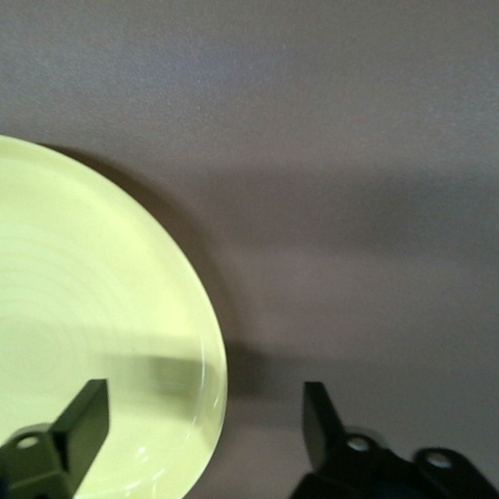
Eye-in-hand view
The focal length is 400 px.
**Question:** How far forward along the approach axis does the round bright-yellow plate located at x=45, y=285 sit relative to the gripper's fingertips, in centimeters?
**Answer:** 0.5 cm

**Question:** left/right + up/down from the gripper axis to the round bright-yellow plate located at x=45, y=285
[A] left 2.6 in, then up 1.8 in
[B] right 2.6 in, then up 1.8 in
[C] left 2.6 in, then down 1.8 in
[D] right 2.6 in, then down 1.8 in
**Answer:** [A] left 2.6 in, then up 1.8 in

